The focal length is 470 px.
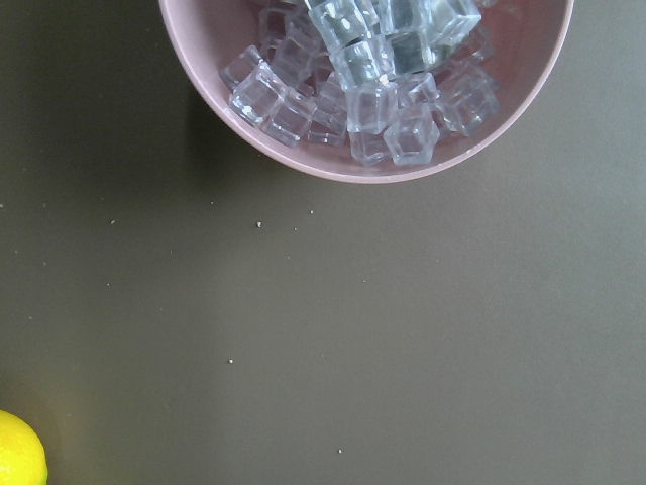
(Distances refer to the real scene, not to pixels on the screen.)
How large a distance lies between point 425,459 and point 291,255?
188 mm

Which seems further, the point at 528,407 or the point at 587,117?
the point at 528,407

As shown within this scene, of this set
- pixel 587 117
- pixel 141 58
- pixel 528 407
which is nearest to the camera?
pixel 141 58

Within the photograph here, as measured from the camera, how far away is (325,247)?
13.10 inches

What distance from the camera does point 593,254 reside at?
1.136 feet

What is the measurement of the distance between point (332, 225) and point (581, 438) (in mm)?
257

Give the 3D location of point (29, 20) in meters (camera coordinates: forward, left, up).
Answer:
(0.303, 0.192, 0.144)

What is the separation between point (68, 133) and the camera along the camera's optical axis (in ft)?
1.024

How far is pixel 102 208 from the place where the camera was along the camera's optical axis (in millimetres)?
319

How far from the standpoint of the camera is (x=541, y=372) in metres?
0.354

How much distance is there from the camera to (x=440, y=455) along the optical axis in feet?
1.169

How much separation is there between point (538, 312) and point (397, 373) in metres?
0.115

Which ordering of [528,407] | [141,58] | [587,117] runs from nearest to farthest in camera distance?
[141,58], [587,117], [528,407]

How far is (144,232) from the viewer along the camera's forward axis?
32.3 cm

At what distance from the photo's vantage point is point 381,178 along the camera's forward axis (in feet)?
0.753

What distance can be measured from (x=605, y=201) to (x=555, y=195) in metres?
0.038

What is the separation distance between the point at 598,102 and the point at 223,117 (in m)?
0.271

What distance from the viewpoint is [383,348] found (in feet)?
1.128

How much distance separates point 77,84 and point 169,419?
0.791ft

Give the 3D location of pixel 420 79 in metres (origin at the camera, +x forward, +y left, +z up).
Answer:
(0.252, -0.052, 0.087)

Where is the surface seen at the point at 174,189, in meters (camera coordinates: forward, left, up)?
(0.321, 0.103, 0.035)

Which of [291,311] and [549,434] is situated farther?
[549,434]

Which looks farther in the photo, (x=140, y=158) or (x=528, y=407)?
(x=528, y=407)
